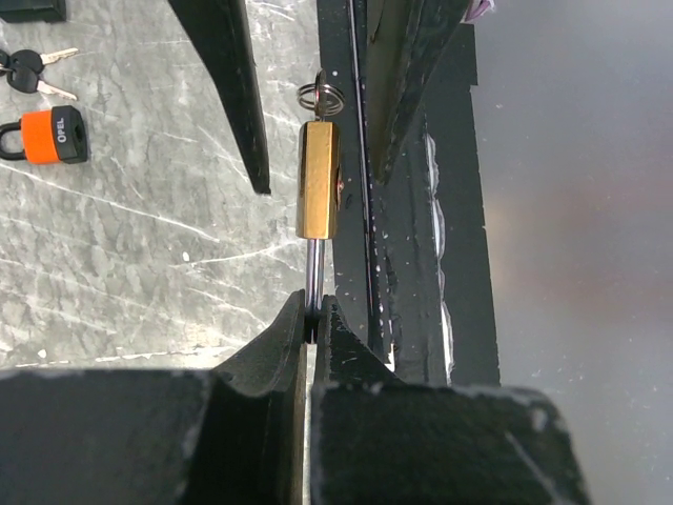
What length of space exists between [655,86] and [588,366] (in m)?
0.33

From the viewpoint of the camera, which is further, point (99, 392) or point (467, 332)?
point (467, 332)

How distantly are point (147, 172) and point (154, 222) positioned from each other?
0.05 metres

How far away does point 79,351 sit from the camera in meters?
0.35

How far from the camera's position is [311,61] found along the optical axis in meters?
0.40

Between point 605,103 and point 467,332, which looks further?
point 605,103

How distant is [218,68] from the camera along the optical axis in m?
0.09

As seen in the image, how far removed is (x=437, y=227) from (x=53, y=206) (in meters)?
0.35

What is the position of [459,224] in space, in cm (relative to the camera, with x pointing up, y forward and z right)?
(3.0, 40.9, 12.3)

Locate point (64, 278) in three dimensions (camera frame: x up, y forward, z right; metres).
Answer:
(-0.020, 0.351, -0.233)

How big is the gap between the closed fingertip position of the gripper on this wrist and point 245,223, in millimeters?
246

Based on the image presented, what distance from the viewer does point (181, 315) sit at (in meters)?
0.36

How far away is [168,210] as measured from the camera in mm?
368

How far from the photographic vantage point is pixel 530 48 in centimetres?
43.6

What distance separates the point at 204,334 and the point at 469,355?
0.25m

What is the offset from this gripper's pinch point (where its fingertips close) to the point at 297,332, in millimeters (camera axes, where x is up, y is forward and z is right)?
(-2, -46, -4)

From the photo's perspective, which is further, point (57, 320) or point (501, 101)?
point (501, 101)

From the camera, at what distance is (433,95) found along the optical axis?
16.24 inches

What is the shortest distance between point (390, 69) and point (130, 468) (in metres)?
0.10

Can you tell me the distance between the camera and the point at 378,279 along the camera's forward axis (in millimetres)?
396

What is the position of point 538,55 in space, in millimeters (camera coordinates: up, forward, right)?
(214, 437, 219)

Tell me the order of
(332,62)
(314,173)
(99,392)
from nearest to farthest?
(99,392), (314,173), (332,62)

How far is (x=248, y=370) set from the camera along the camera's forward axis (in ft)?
0.26

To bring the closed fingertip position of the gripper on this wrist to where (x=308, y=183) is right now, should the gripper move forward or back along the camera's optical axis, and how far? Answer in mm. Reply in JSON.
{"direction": "back", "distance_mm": 41}

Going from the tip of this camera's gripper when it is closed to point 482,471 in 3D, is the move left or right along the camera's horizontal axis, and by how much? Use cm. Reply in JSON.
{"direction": "right", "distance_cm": 1.7}

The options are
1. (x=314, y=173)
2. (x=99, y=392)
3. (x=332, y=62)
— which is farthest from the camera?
(x=332, y=62)
